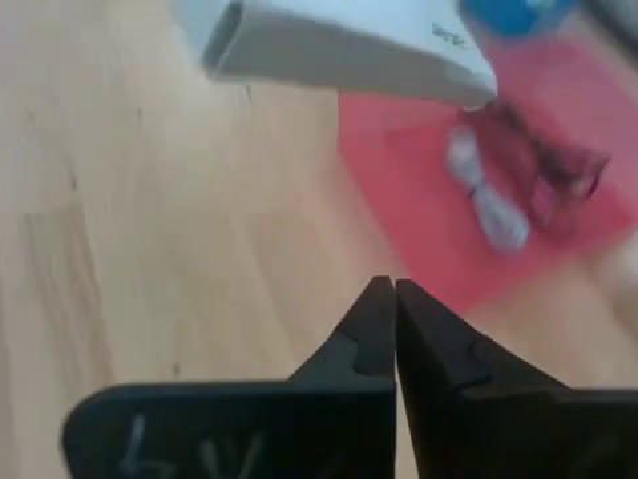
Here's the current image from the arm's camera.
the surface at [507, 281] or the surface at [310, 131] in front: The surface at [507, 281].
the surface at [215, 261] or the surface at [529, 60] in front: The surface at [215, 261].
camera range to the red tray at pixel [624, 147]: 0.36 m.
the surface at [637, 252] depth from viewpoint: 0.34 m.
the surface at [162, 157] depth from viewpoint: 0.32 m.
